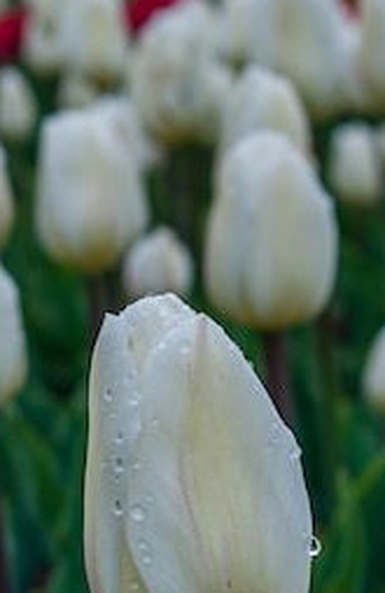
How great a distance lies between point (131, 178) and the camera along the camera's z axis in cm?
201

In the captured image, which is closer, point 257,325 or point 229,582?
point 229,582

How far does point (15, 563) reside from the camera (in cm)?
226

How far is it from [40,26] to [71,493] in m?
1.95

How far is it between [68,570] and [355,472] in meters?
0.66

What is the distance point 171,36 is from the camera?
2495 millimetres

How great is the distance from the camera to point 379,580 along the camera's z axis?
2.12 meters

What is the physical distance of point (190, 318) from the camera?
79 cm

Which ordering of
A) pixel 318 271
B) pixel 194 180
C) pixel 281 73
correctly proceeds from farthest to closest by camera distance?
pixel 194 180 → pixel 281 73 → pixel 318 271

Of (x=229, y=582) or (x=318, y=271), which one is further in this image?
(x=318, y=271)

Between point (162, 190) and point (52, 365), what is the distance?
0.41m

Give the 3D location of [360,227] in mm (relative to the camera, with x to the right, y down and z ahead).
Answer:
(348, -143, 4013)

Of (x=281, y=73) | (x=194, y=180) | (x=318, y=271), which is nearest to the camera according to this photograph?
(x=318, y=271)

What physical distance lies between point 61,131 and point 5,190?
0.30 ft

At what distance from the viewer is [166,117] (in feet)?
8.49

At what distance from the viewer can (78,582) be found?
191 centimetres

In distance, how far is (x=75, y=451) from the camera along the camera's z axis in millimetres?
1890

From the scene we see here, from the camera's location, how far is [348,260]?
3400 millimetres

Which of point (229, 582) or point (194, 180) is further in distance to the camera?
point (194, 180)

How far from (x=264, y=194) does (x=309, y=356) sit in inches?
34.8

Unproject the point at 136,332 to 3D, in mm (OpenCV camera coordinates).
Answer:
(-24, 15, 813)

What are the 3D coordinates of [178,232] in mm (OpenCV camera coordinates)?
(-22, -100, 3009)

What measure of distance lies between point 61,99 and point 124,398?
2.88m
